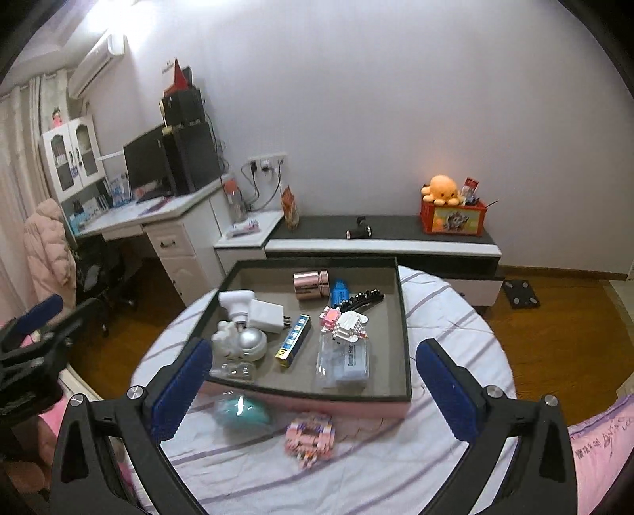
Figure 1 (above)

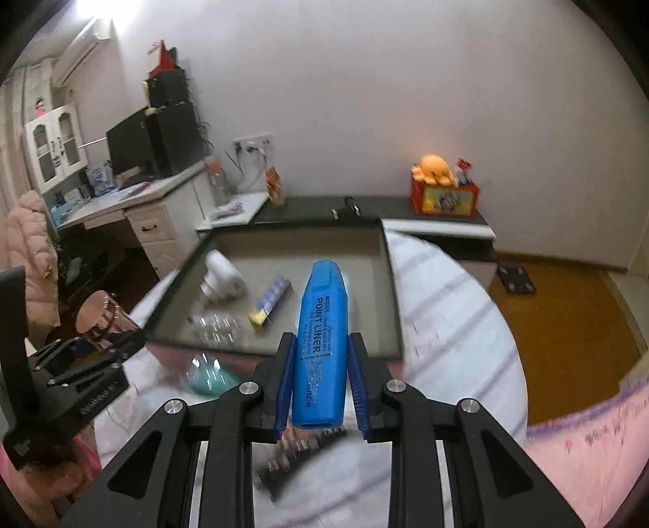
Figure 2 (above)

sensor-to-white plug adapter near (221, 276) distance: 304mm
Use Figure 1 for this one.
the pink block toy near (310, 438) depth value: 207mm
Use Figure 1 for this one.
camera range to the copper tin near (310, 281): 377mm
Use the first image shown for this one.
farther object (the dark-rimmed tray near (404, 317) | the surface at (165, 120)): the surface at (165, 120)
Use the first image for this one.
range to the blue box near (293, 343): 310mm
